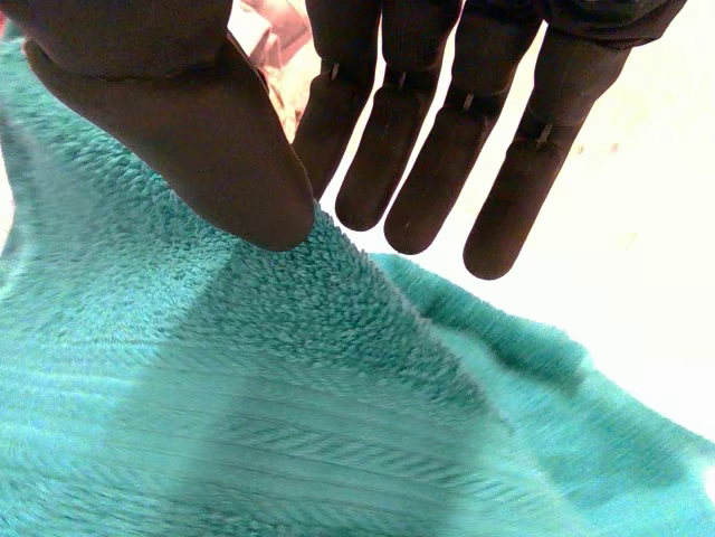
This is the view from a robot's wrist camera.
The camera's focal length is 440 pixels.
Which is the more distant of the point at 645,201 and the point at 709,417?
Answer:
The farther one is the point at 645,201.
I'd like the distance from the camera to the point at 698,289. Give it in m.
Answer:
The depth is 0.562 meters.
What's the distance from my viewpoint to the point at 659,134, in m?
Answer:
The depth is 0.551 meters.
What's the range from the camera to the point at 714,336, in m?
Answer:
About 0.560 meters.
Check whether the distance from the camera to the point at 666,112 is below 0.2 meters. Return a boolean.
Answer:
False
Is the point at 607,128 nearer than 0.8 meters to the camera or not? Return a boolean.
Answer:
True
